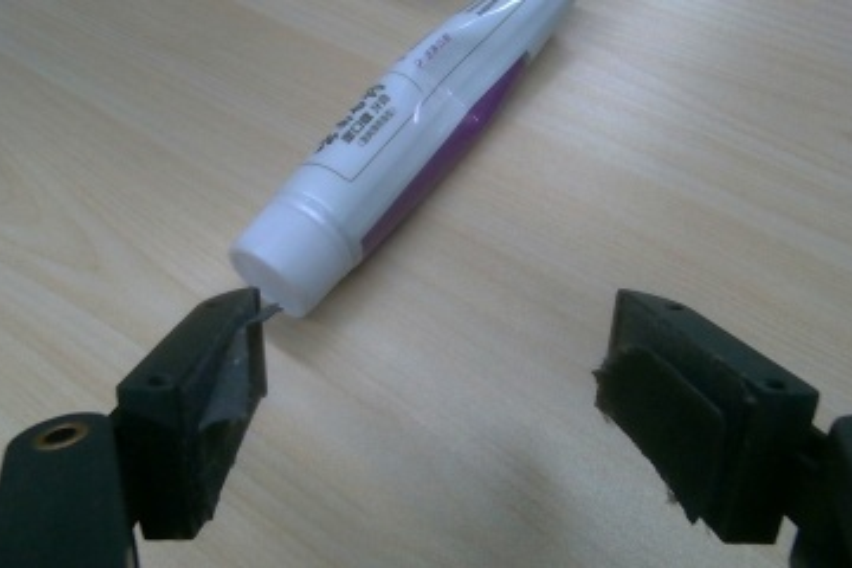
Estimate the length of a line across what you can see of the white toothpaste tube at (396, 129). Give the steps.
True size ≈ 3.3 cm
Endpoints: (363, 99), (443, 172)
Size in the image = √((443 - 363)² + (172 - 99)²) = 108 px
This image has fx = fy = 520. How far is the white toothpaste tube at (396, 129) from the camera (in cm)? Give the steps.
Distance = focal length · true size / size in the image = 520 · 3.3 / 108 = 15.9 cm
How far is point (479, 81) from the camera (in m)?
0.17
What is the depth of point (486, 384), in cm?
13.8
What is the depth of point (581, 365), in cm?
14.0
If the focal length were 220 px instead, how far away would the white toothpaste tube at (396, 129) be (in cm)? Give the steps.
Distance = focal length · true size / size in the image = 220 · 3.3 / 108 = 6.7 cm
